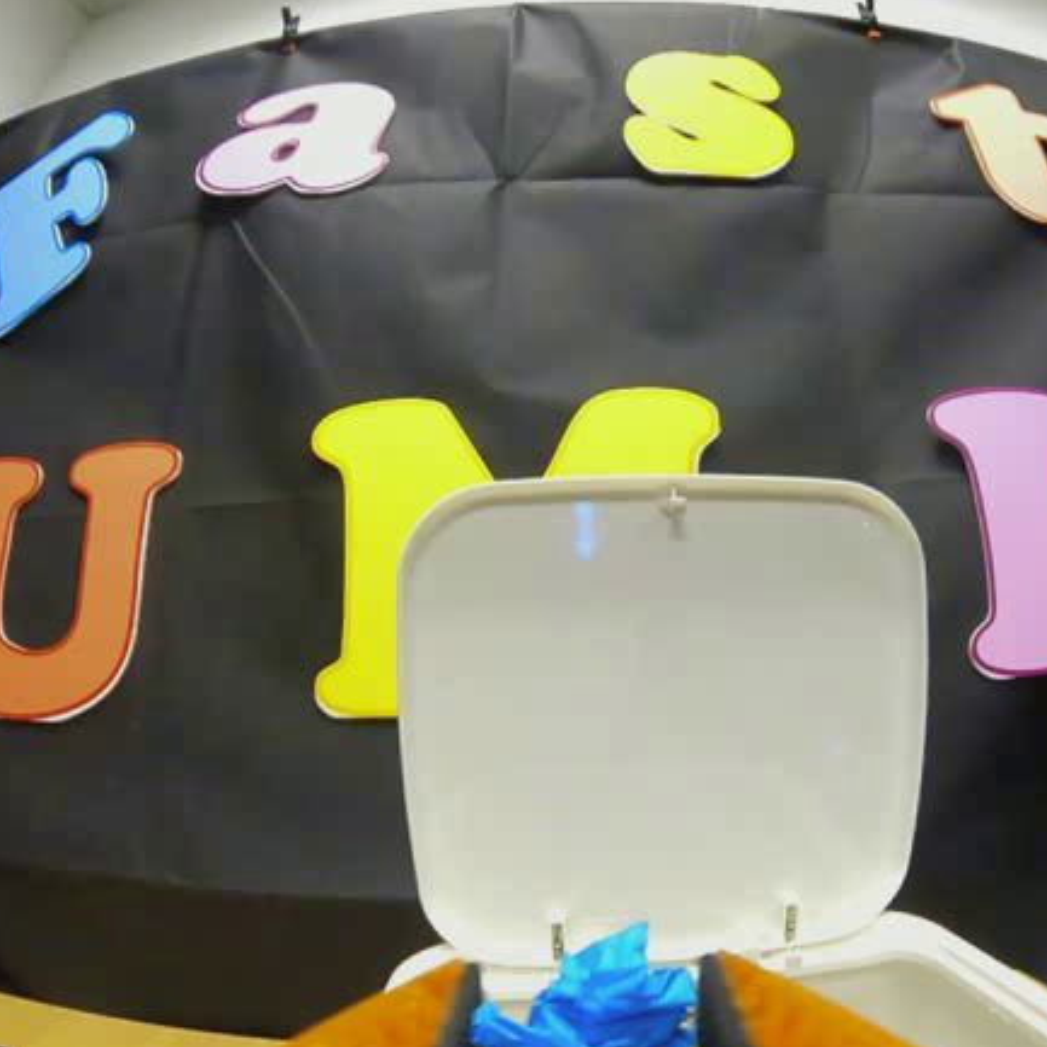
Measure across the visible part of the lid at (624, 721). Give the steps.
Actual span ≈ 17.8 cm
Edges: (400, 721), (922, 721)
Apparent span = 922 - 400 = 522 px
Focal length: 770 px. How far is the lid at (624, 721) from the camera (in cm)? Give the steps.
Distance from the camera = focal length * actual span / apparent span = 770 * 17.8 / 522 = 26.3 cm
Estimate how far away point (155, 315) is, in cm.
59.1
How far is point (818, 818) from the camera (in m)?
0.253
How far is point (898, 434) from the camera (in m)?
0.620
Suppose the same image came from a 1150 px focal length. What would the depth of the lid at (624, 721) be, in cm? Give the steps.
Distance from the camera = focal length * actual span / apparent span = 1150 * 17.8 / 522 = 39.2 cm
